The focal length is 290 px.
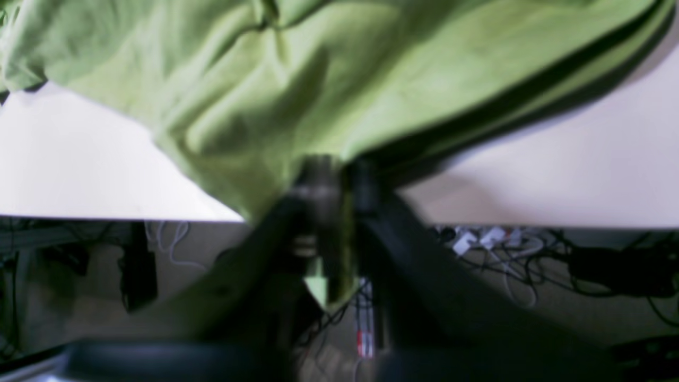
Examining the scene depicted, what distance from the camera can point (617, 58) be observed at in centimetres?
10.4

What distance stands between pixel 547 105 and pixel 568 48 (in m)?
0.02

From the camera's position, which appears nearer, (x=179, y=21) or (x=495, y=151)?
(x=495, y=151)

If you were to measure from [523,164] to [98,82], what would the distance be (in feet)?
0.88

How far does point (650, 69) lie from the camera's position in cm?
10.2

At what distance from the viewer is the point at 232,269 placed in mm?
65

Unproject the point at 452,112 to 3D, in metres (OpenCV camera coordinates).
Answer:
(0.043, -0.030, 0.110)

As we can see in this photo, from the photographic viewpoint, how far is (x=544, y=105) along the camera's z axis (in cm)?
11.3

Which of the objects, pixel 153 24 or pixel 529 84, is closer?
pixel 529 84

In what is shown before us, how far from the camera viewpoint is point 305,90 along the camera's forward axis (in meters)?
0.14

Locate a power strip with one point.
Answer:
(480, 241)

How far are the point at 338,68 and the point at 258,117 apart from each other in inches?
1.77

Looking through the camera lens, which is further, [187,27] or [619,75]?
[187,27]

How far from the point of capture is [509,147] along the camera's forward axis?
11.9cm

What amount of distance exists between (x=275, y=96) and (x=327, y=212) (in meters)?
0.07

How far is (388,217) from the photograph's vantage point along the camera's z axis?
8.1cm

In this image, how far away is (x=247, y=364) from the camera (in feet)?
0.14

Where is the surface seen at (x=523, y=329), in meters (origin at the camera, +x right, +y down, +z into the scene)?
(0.031, 0.023, 0.049)
